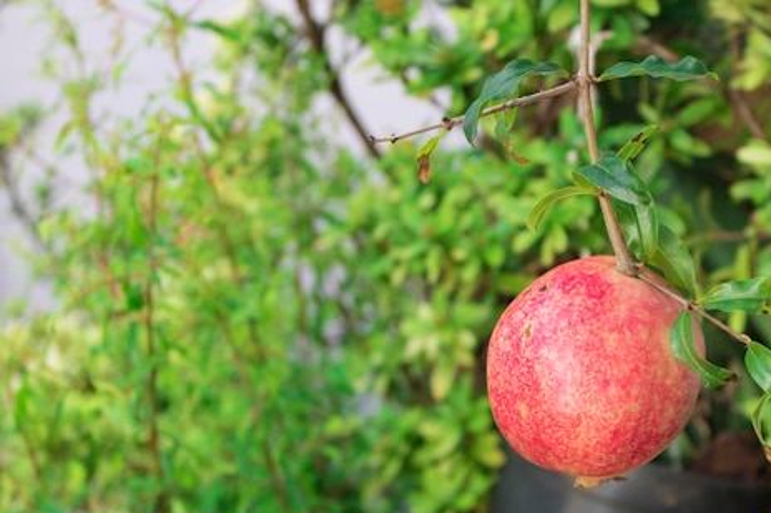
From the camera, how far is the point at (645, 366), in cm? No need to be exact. 71 centimetres from the camera.
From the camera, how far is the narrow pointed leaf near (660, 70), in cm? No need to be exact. 71 centimetres from the camera.
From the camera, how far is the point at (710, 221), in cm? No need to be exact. 126 centimetres from the camera.
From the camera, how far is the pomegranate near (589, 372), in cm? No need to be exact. 70 centimetres from the camera.
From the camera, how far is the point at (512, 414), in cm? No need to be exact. 72 centimetres from the camera.
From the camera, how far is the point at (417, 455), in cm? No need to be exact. 137 centimetres from the camera.
